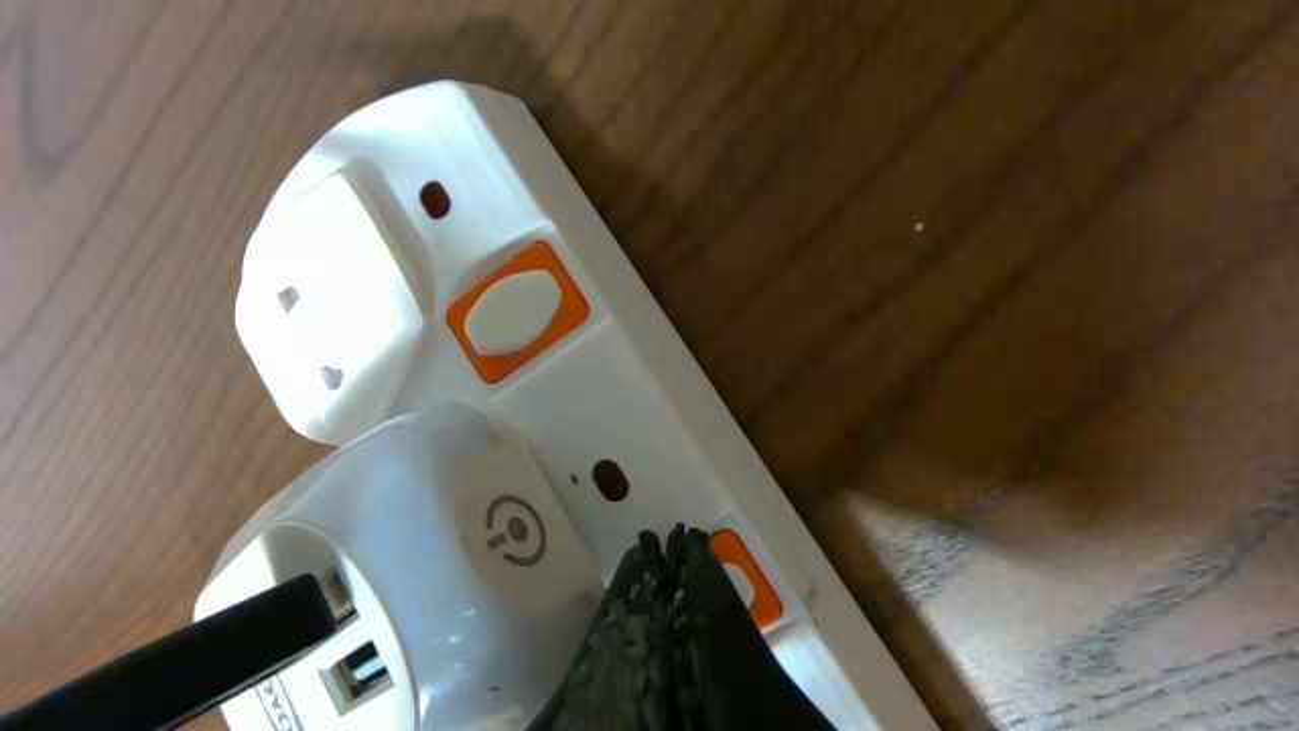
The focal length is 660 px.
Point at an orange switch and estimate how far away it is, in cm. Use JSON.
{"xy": [768, 597], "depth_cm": 10.2}
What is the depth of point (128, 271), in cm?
21.6
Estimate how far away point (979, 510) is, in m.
0.104
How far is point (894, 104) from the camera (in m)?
0.100
